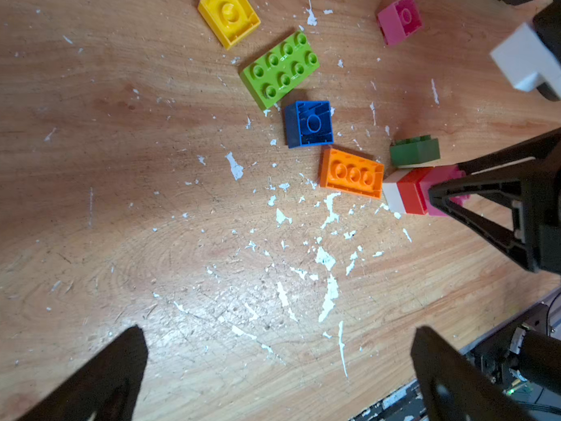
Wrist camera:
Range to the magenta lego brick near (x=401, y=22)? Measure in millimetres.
Its depth is about 253 millimetres.

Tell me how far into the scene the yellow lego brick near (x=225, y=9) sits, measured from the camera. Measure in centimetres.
Looks like 19 centimetres.

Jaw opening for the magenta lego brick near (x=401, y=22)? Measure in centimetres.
Best guess: 4 centimetres.

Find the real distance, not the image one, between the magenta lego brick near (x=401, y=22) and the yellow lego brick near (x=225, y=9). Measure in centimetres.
Around 16 centimetres.

